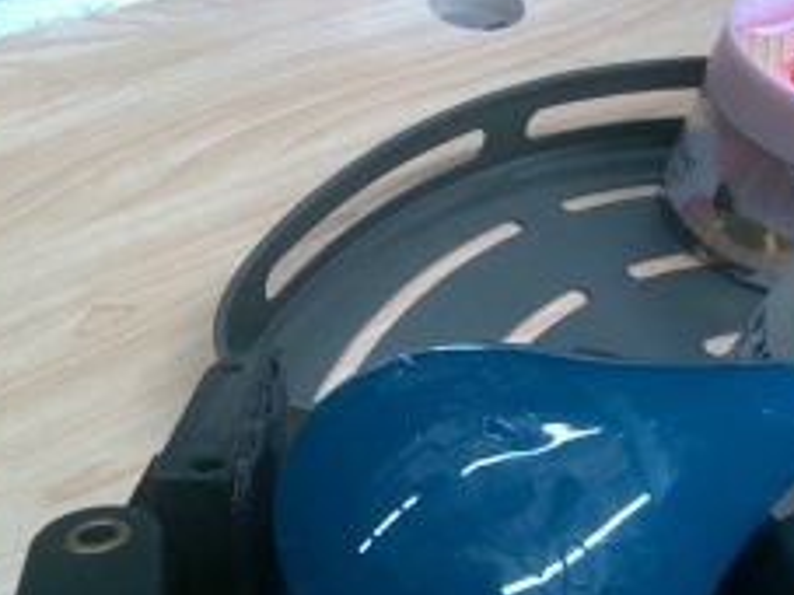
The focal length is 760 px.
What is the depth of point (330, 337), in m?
0.26
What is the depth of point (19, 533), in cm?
21.3
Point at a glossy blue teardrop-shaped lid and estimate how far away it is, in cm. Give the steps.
Position in the image: (529, 495)
Edge pixels: (279, 524), (736, 553)
Apparent span = sqrt((736 - 279)^2 + (553 - 524)^2) = 458 px
True span ≈ 4.6 cm
Depth = focal length * true span / apparent span = 760 * 4.6 / 458 = 7.6 cm
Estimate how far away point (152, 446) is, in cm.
23.1
